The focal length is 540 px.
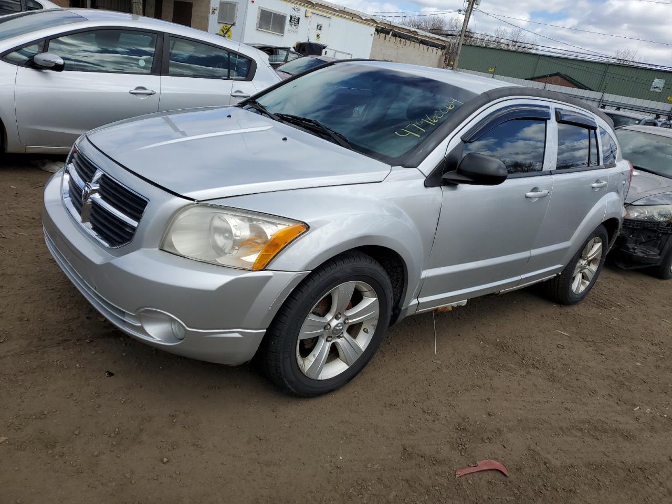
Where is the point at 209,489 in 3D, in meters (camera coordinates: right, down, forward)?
(-0.52, 0.98, 2.24)

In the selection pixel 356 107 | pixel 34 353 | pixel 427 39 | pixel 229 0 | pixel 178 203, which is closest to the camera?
pixel 178 203

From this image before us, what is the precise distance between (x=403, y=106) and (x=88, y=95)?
11.1 ft

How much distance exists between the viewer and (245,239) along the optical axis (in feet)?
7.70

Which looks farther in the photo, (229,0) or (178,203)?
(229,0)

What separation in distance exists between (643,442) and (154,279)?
287 cm

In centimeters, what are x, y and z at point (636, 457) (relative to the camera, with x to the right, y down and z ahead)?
(167, 114, 301)

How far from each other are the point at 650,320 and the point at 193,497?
14.9 feet

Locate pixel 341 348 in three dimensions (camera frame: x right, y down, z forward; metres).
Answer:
(0.03, 0.52, 2.89)

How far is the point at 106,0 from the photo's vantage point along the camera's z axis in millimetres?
23391

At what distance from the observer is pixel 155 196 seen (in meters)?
2.36

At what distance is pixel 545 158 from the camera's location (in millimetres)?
3766

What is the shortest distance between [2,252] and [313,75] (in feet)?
8.29

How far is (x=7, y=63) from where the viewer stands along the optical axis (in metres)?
4.81

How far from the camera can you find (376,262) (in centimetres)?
282

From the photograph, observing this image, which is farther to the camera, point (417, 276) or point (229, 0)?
point (229, 0)

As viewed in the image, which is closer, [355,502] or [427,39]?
[355,502]

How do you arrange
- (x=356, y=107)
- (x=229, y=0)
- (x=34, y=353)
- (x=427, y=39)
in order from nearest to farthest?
(x=34, y=353)
(x=356, y=107)
(x=229, y=0)
(x=427, y=39)

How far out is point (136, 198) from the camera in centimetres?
242

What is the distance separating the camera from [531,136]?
3.66 m

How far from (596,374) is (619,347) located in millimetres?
673

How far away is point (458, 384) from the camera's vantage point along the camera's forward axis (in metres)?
3.34

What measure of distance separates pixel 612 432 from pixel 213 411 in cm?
231
